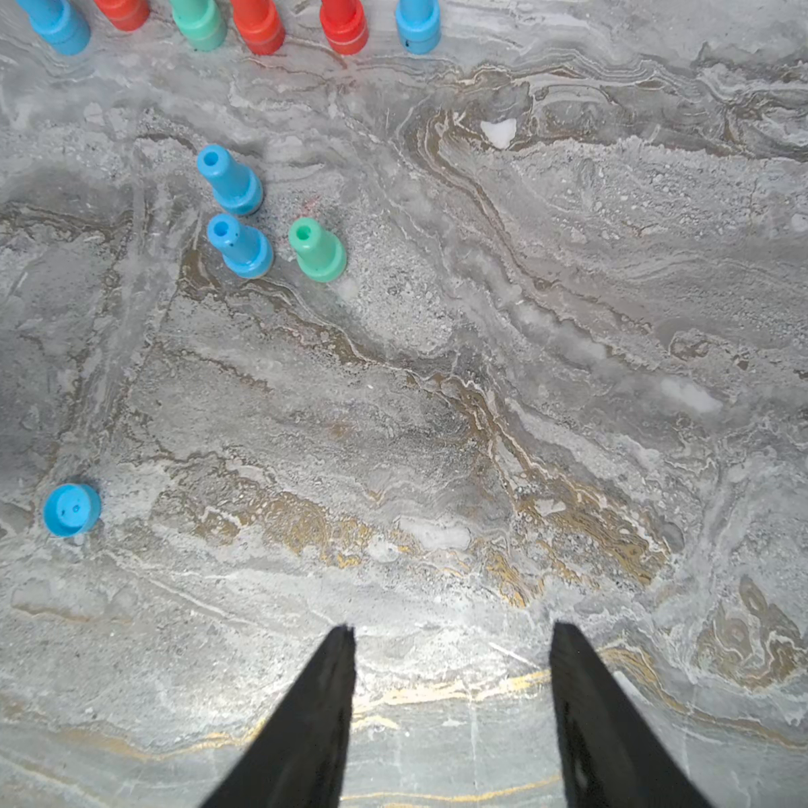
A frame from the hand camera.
For a straight-on approach to the small blue plastic stamp at pixel (61, 26), what lateral and vertical repositioning does the gripper need first? No need to be exact.
Answer: 241 millimetres left, then 151 millimetres up
Relative to my gripper, is the blue cap at pixel (70, 512) on the left or the right?
Answer: Left
